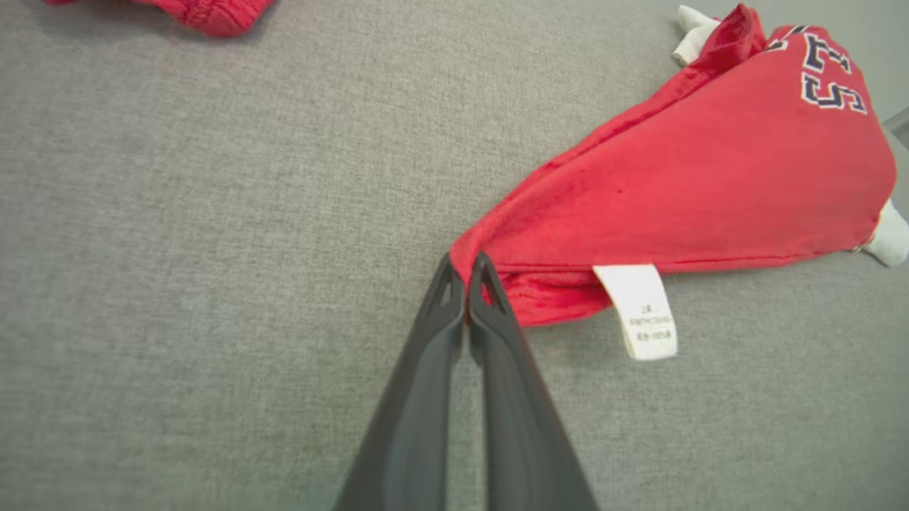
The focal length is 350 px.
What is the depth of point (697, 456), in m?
0.134
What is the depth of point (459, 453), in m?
0.109
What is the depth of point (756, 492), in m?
0.137
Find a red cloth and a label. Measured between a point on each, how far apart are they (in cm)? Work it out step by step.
Red cloth: at (710, 184), depth ~ 15.2 cm
Label: at (643, 312), depth ~ 11.0 cm
Difference in the image plane ~ 7.3 cm
Depth difference = 15.2 - 11.0 = 4.2 cm
Total distance = sqrt(difference in the image plane**2 + depth difference**2) = sqrt(7.3**2 + 4.2**2) = 8.4 cm
